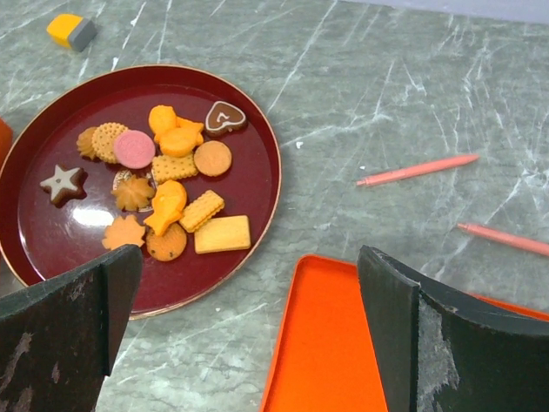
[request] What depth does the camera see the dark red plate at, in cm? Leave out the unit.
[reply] 39.4
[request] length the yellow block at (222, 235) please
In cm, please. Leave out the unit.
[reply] 5.4
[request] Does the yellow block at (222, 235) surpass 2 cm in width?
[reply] yes
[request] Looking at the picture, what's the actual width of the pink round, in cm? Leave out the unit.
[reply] 4.5
